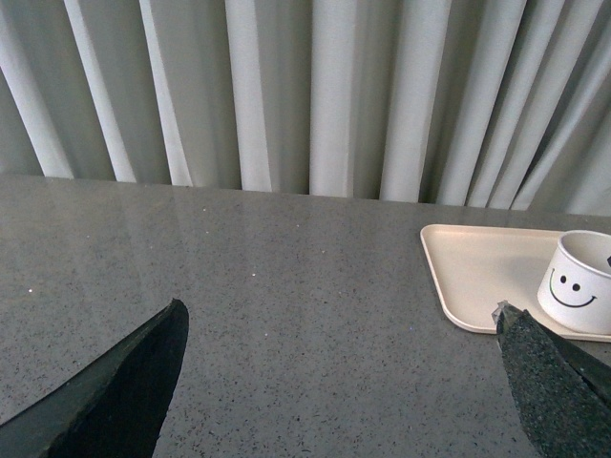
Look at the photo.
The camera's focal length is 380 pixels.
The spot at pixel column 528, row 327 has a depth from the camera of 87 mm.
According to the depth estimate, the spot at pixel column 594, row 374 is 72 mm from the camera.
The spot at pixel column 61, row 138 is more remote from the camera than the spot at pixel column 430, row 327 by 289 mm.
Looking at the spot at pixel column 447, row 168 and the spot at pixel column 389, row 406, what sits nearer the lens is the spot at pixel column 389, row 406.
